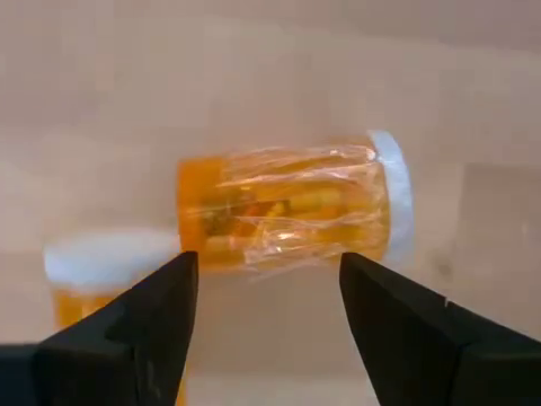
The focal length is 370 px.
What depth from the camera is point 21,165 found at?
0.433ft

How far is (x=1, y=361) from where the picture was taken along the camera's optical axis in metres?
0.032

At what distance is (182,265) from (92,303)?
0.143ft

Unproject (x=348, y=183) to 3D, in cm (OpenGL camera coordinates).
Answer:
(2.8, 0.7, -13.3)

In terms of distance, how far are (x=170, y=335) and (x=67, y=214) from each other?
0.090 meters

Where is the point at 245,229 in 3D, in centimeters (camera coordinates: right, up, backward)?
(-0.9, -0.9, -12.2)

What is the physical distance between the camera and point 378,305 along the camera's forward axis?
3.33 inches

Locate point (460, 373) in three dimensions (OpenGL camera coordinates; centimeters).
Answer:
(3.0, -2.7, -6.0)

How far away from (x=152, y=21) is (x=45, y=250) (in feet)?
0.324

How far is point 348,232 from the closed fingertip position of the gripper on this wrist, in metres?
0.037

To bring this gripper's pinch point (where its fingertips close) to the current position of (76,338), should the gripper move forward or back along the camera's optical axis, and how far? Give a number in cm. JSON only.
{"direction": "back", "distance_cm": 5.6}

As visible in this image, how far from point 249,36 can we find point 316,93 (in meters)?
0.034

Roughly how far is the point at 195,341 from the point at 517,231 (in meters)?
0.147

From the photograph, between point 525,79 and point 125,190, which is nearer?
point 125,190

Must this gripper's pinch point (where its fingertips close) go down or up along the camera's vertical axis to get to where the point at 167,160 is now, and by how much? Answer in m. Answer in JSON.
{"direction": "up", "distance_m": 0.035}

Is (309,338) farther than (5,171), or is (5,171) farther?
(309,338)

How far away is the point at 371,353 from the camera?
8.8 centimetres

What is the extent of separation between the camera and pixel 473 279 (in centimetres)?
16.6

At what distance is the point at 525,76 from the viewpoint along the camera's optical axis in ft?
0.530

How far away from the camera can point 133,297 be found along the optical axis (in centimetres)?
7.0

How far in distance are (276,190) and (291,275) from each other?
0.044 meters

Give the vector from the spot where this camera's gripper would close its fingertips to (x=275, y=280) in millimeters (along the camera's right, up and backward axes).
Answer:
(1, -13, -42)

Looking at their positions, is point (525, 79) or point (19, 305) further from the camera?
point (525, 79)

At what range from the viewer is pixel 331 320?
0.157m

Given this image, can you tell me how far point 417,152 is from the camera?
0.157 metres
